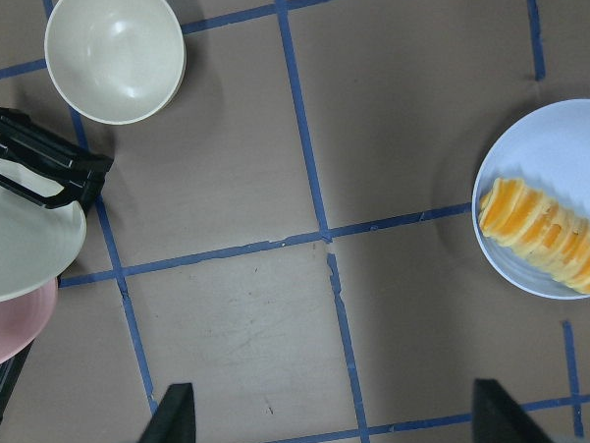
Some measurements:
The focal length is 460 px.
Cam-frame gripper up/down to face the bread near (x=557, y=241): up
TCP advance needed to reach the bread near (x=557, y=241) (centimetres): 28
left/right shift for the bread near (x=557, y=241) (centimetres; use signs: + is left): -24
